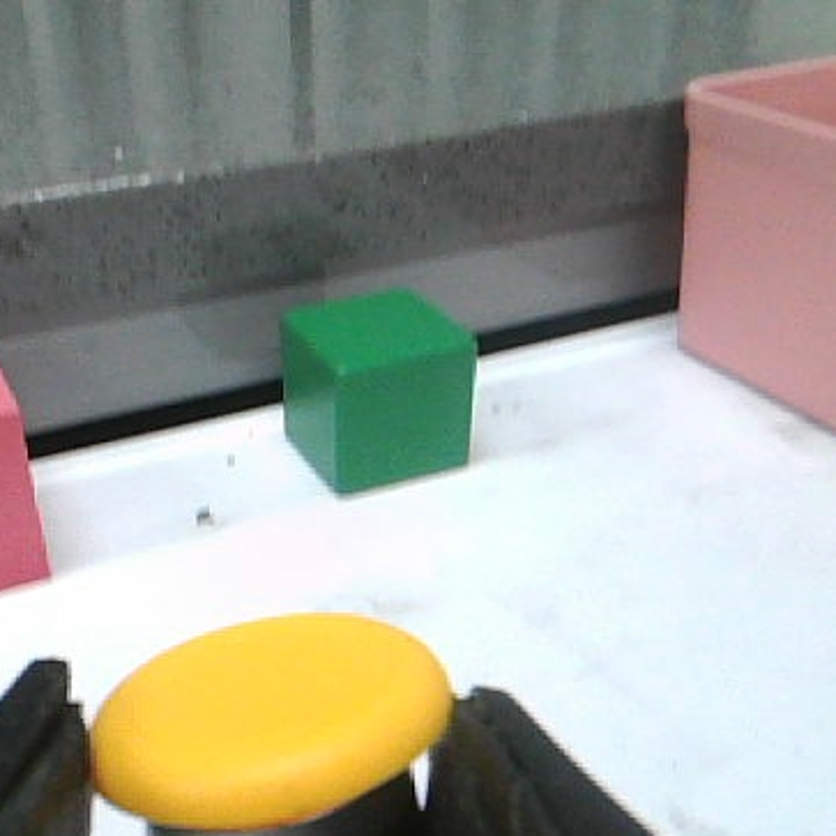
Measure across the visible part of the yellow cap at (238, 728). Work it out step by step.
Physical size ≈ 3.6 cm
Edge pixels: (93, 755), (451, 690)
Size in the image = √((451 − 93)² + (755 − 690)²) = 364 px
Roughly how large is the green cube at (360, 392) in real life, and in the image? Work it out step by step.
Physical size ≈ 6.6 cm
Edge pixels: (284, 407), (472, 372)
Size in the image = √((472 − 284)² + (407 − 372)²) = 191 px
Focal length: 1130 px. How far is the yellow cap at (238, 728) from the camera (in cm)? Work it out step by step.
Depth = focal length × physical size / size in the image = 1130 × 3.6 / 364 = 11.2 cm
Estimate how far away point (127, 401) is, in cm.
40.1
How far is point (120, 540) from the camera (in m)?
0.35
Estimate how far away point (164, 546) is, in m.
0.35
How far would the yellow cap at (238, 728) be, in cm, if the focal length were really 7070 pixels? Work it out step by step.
Depth = focal length × physical size / size in the image = 7070 × 3.6 / 364 = 69.9 cm
